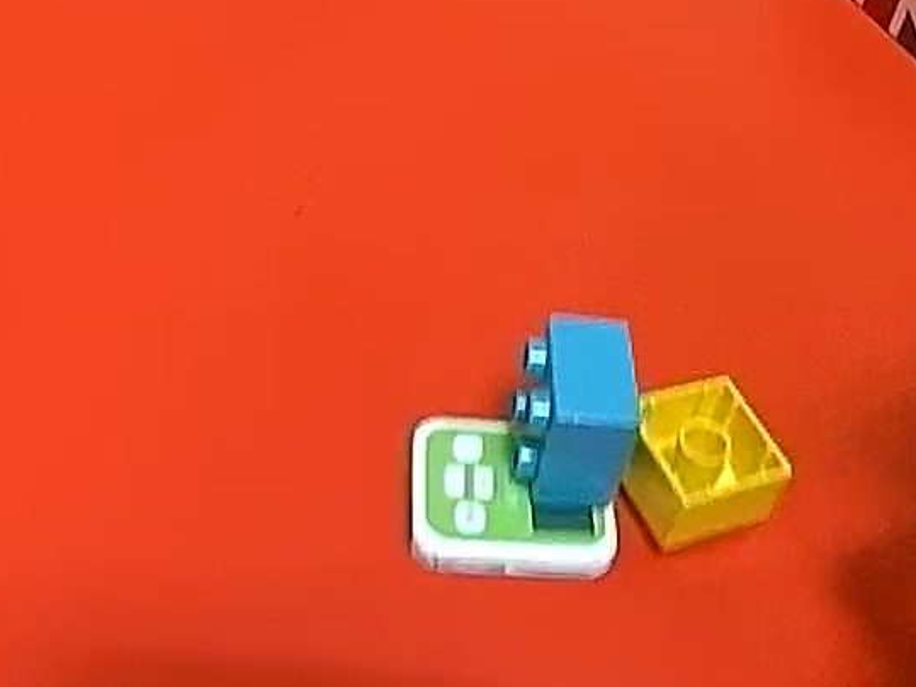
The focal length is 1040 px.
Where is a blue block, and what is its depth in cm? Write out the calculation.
Location: (580, 410)
Opposite edges: (576, 317), (576, 526)
Apparent size = 526 - 317 = 209 px
Physical size ≈ 4.9 cm
Distance = focal length × physical size / apparent size = 1040 × 4.9 / 209 = 24.4 cm
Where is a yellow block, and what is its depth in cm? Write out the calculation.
Location: (712, 456)
Opposite edges: (679, 383), (726, 536)
Apparent size = √((726 - 679)² + (536 - 383)²) = 160 px
Physical size ≈ 3.9 cm
Distance = focal length × physical size / apparent size = 1040 × 3.9 / 160 = 25.4 cm
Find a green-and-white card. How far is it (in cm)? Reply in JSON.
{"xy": [486, 504], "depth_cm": 23.9}
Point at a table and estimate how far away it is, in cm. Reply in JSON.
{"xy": [68, 300], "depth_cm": 26.0}
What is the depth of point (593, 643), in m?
0.23
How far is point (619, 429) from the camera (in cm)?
22.4
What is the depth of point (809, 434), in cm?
28.7
